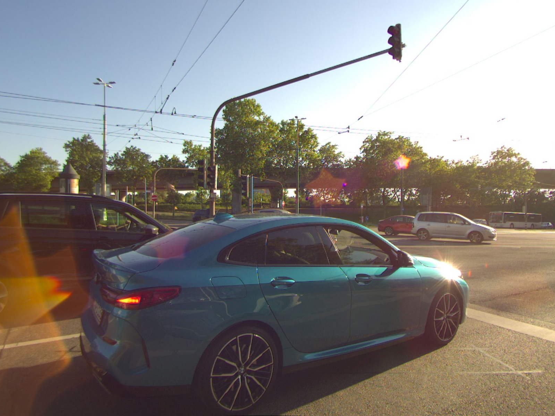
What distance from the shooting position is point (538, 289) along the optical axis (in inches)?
270

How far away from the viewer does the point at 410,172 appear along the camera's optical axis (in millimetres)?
66803

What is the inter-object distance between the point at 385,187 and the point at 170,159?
1614 inches

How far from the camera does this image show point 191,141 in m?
53.2

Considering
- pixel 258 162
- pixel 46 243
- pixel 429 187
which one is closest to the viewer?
pixel 46 243

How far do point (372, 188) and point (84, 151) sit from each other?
57875 mm

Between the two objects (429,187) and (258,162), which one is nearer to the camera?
(258,162)

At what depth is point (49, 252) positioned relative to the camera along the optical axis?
450 centimetres

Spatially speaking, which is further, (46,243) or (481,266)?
(481,266)

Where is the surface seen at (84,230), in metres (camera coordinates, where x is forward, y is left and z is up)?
(4.85, 2.79, -0.31)

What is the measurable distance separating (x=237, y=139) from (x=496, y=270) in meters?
40.7

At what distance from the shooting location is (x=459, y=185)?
72378 millimetres

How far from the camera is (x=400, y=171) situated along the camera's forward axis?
223 feet

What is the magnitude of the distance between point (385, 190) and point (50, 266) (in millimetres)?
68746

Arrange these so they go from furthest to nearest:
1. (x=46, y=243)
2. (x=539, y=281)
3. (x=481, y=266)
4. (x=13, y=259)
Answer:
(x=481, y=266), (x=539, y=281), (x=46, y=243), (x=13, y=259)

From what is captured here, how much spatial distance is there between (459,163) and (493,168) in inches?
538

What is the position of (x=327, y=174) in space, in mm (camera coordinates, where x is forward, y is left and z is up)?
(75090, -10969, 7036)

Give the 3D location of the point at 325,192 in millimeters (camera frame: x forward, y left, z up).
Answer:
(74518, -10329, 3096)

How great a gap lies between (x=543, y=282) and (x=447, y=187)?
6484cm

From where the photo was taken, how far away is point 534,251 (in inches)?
532

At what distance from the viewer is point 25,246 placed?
4.31 meters

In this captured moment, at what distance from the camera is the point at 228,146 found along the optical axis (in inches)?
1842

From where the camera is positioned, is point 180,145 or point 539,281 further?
point 180,145
